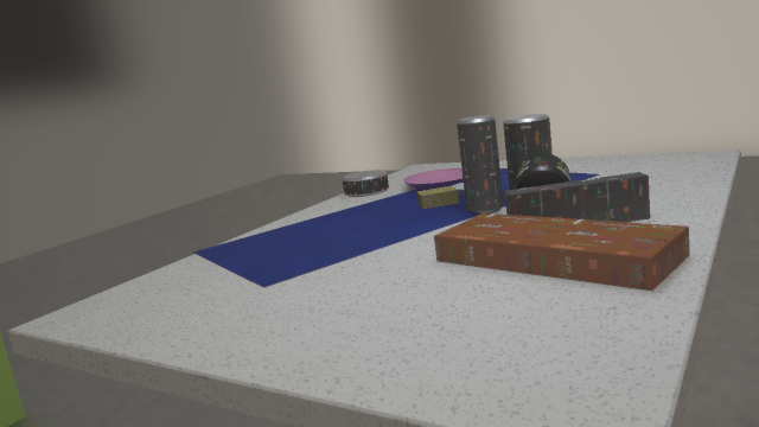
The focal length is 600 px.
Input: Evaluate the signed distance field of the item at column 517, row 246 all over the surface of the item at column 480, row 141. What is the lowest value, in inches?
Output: 4.2 inches
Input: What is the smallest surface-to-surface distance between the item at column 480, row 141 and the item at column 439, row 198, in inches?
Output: 1.8 inches
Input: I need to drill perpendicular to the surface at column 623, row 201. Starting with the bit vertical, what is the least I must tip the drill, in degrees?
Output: 90°
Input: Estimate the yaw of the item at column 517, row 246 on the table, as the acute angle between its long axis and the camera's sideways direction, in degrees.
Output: 43°
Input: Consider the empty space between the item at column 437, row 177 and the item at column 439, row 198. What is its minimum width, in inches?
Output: 2.8 inches
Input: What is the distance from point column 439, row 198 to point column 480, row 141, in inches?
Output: 5.5 inches
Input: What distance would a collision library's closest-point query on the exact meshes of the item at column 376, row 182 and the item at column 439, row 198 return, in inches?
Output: 6.1 inches
